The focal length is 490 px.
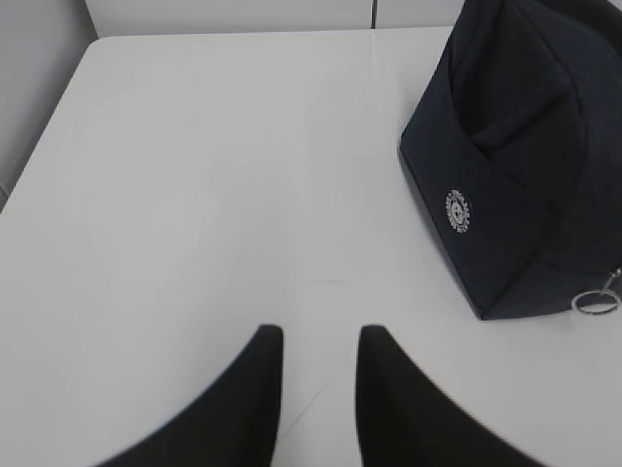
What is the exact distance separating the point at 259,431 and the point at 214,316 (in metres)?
0.32

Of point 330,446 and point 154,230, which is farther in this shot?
point 154,230

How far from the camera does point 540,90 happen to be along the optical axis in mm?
297

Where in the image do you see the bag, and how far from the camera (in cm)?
(529, 163), 30.5 cm

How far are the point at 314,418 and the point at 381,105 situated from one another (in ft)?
1.21

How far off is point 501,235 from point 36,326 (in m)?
0.35

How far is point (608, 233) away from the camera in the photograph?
28.5 cm

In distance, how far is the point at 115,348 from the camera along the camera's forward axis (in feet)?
1.22

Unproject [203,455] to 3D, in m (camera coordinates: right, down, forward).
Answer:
(-0.014, 0.029, 0.065)

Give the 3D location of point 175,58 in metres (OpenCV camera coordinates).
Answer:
(-0.178, -0.231, 0.640)

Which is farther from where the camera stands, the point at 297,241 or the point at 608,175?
the point at 297,241

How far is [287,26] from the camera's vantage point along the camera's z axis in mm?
704

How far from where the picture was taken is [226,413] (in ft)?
0.25

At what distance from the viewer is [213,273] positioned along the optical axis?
0.41m

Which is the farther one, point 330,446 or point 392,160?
point 392,160

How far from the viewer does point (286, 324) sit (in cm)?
38.2

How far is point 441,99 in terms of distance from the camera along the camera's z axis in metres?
0.41

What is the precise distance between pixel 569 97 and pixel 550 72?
2.3 cm
